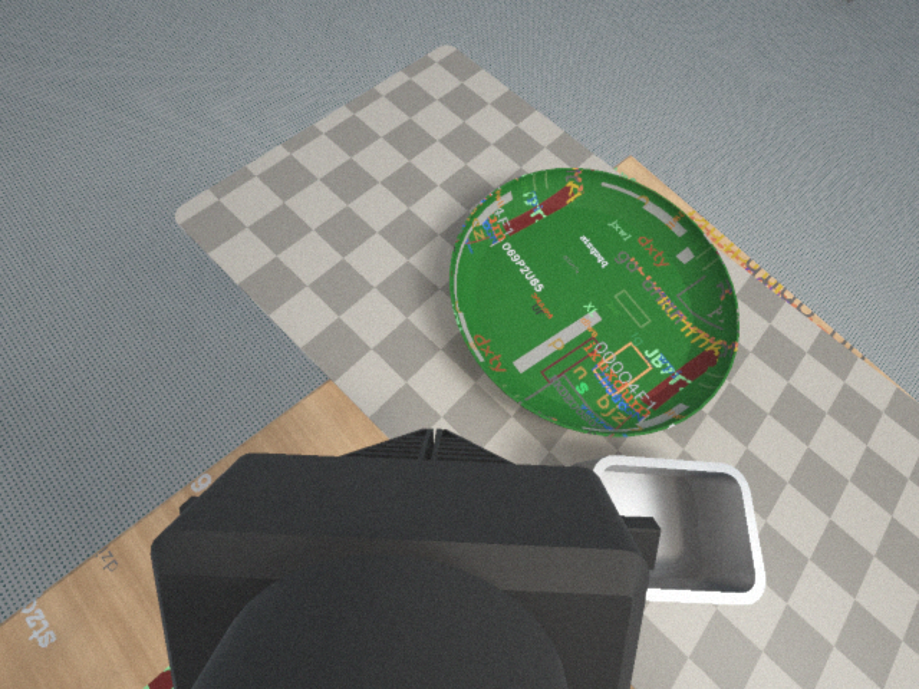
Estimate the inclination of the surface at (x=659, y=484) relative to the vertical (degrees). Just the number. 90
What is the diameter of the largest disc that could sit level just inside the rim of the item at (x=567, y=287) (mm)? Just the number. 172
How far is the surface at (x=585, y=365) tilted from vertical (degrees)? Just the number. 90
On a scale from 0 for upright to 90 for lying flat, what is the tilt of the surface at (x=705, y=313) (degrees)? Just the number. 54
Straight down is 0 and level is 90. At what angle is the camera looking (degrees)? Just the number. 21
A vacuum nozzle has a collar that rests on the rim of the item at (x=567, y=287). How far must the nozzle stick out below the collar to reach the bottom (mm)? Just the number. 17
